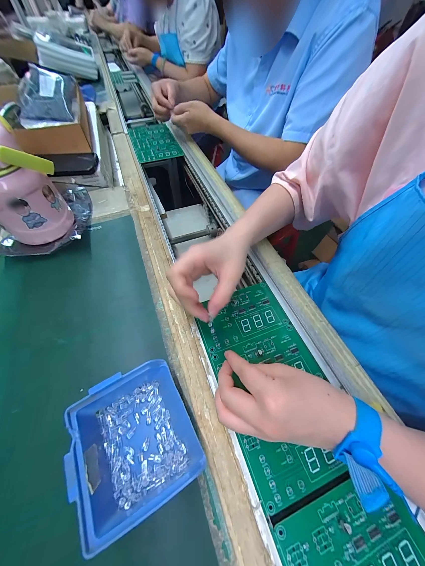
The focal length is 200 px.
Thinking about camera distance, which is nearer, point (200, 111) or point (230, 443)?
point (230, 443)

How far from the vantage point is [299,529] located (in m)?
0.180

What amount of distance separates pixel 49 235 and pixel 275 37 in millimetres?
732

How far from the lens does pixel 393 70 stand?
174 mm

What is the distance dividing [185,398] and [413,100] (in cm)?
35.5

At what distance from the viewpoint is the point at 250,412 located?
177 millimetres

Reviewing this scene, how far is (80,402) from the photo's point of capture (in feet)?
0.601

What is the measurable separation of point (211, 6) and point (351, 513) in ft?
4.435

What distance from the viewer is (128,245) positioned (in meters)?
0.351

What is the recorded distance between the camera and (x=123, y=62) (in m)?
1.307

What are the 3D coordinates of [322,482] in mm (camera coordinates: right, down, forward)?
(108, 196, 196)

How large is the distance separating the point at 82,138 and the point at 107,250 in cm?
28.5

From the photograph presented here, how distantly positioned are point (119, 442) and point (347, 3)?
725 millimetres

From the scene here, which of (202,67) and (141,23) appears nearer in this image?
(202,67)

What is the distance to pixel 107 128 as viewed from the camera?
78.9cm

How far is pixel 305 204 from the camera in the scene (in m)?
0.322

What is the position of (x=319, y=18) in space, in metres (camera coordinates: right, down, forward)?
(0.196, -0.486, 0.365)

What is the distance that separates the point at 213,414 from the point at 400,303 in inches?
9.11

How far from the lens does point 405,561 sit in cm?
17.1

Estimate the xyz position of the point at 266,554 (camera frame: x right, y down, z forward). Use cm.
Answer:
(4.4, 22.5, 16.4)

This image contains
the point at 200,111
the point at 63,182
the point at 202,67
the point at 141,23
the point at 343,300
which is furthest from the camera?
the point at 141,23

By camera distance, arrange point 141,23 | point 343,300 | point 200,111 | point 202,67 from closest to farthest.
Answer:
point 343,300, point 200,111, point 202,67, point 141,23
